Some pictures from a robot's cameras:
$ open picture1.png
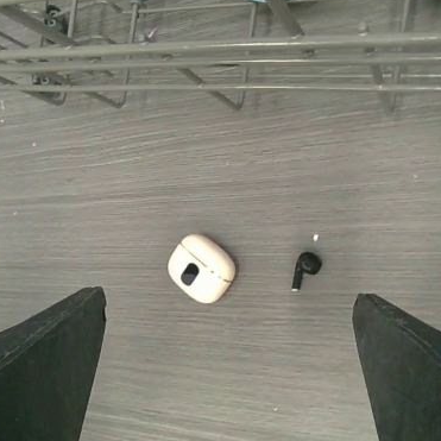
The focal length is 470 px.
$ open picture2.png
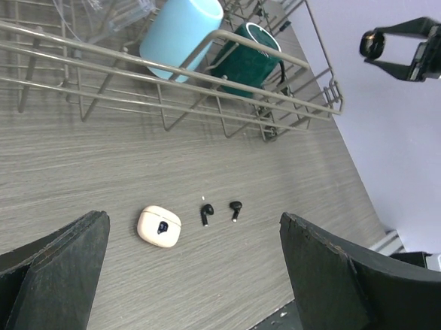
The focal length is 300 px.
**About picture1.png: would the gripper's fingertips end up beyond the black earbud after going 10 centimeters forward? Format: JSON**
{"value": false}

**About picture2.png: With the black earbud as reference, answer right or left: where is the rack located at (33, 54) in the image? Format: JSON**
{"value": "left"}

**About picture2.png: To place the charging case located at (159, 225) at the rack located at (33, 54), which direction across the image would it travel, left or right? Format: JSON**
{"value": "left"}

